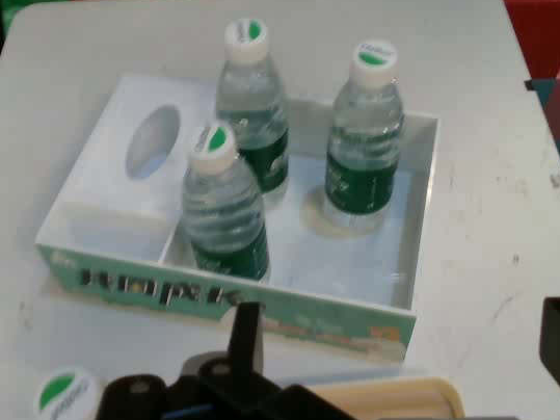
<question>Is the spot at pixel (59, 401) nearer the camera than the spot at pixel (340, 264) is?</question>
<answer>Yes</answer>
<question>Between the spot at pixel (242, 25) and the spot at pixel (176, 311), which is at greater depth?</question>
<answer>spot at pixel (176, 311)</answer>
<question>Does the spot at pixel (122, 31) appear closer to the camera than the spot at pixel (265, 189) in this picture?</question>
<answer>No</answer>
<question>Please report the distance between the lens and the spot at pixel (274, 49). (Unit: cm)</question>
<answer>73</answer>
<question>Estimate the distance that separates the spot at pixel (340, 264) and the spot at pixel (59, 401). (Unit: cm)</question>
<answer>30</answer>
